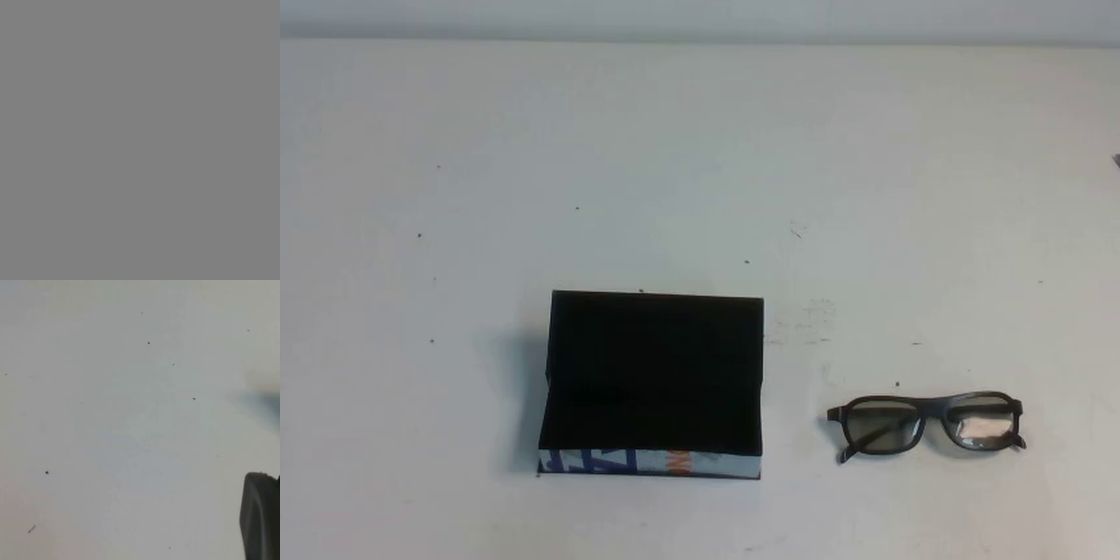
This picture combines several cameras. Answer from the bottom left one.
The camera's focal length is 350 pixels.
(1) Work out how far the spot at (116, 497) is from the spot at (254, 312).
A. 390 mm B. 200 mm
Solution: A
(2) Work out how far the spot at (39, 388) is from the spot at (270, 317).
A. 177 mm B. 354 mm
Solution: B
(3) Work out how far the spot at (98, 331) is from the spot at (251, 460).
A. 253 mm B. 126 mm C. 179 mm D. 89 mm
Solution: A
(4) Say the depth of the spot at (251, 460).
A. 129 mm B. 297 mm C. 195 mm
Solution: B
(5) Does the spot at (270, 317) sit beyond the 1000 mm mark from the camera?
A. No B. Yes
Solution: A
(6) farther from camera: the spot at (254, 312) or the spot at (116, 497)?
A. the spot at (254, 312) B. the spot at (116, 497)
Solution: A
